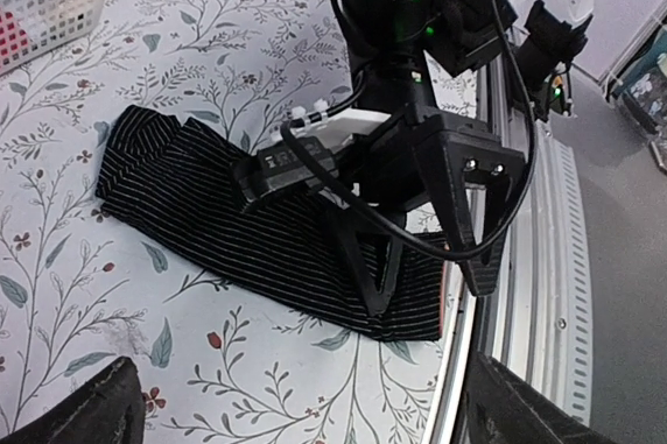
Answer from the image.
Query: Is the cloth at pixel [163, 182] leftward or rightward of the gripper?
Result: Left, as far as I can tell.
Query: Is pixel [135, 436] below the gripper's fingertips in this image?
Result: Yes.
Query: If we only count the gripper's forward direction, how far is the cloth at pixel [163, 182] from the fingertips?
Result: Approx. 17.7 centimetres.
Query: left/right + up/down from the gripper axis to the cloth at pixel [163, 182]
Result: Move 9.9 centimetres to the left and 2.6 centimetres down.
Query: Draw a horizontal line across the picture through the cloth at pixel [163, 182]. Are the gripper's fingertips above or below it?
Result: The gripper's fingertips appear below the cloth at pixel [163, 182] in the picture.
